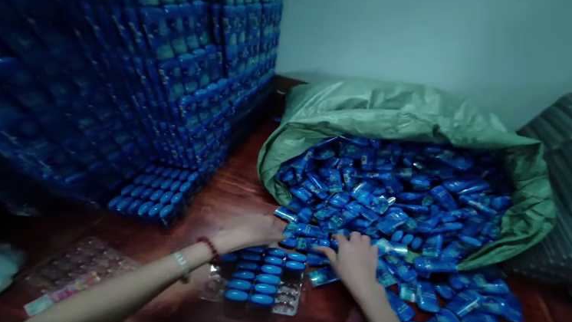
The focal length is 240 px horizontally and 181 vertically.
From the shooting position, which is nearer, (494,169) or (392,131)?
(392,131)

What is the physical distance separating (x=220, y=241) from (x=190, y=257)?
4.4 cm

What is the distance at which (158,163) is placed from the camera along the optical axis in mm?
578

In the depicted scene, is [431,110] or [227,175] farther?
[227,175]

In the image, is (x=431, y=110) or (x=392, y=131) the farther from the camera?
(x=431, y=110)

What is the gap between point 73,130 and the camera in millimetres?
382

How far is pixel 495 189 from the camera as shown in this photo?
20.28 inches

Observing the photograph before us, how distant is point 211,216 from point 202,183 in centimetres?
11.3

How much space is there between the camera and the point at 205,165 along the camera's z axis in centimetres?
56.4

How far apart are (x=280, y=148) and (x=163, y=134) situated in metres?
0.237

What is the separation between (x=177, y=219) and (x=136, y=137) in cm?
25.0

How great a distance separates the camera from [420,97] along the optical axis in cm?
59.1

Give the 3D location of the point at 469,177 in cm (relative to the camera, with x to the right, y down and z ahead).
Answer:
(39.1, 4.8, 50.9)

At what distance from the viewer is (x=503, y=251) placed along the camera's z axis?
42.1cm

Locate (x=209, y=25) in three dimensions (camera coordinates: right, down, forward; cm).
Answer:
(-12.9, -30.0, 45.2)

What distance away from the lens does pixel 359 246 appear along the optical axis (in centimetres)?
39.3

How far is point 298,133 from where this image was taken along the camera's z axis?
1.615 ft

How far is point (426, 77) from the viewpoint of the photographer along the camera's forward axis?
0.745 m

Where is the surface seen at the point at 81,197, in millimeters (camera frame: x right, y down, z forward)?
(-378, 90, 441)

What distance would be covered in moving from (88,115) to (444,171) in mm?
678

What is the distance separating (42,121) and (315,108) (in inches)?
18.21
